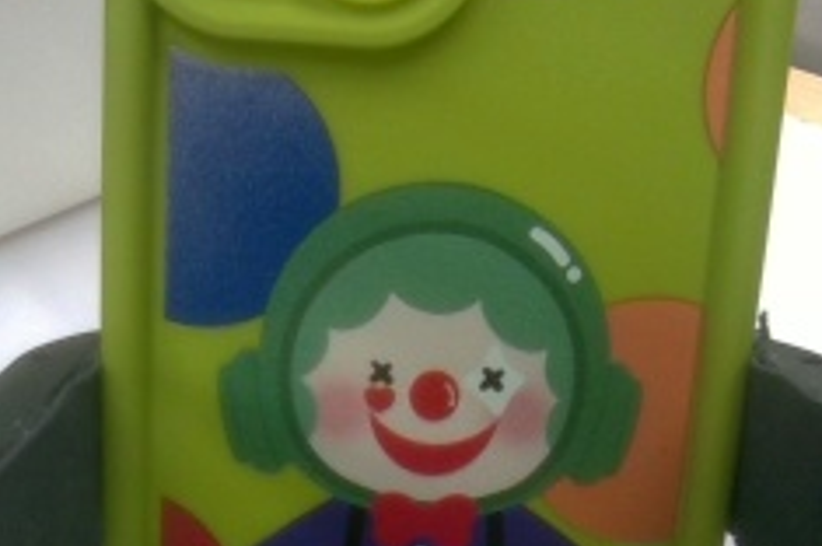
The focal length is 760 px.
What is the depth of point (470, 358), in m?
0.08
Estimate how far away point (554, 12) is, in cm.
7.5
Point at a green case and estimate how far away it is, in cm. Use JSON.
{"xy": [442, 159], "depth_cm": 7.7}
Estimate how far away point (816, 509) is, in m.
0.07
